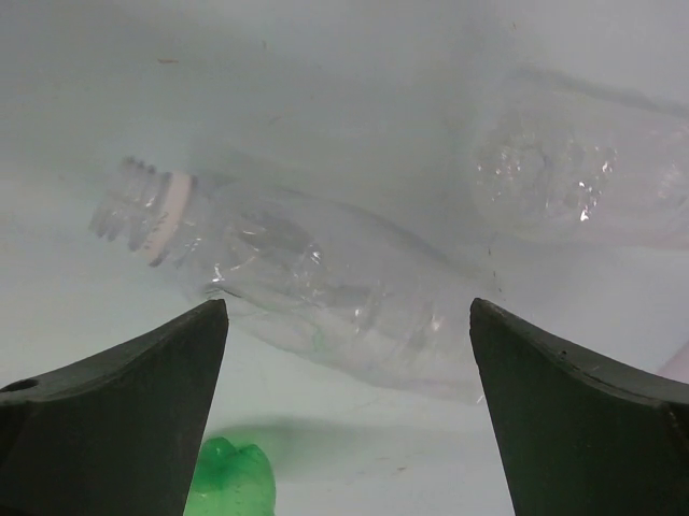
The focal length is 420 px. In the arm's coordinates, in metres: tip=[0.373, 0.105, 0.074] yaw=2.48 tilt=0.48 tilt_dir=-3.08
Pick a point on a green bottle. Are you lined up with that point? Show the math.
Green bottle: pixel (233, 484)
Where the gripper would land: (300, 232)
Offset right in the picture ≈ -0.056 m
Offset up in the picture ≈ -0.127 m
Picture right, in the arm's axes = (cos(yaw), sin(yaw)) = (cos(2.48), sin(2.48)) = (-0.789, 0.614)
Picture up, in the arm's axes = (-sin(yaw), cos(yaw)) = (-0.614, -0.789)
Move = offset right × picture right + offset up × picture up = -0.056 × (-0.789, 0.614) + (-0.127) × (-0.614, -0.789) = (0.122, 0.066) m
New position = tip + move = (0.373, 0.105) + (0.122, 0.066) = (0.495, 0.171) m
Length of the move = √(0.122² + 0.066²) = 0.139 m
Lined up (within 0.02 m)? 0.139 ≥ 0.02, so no
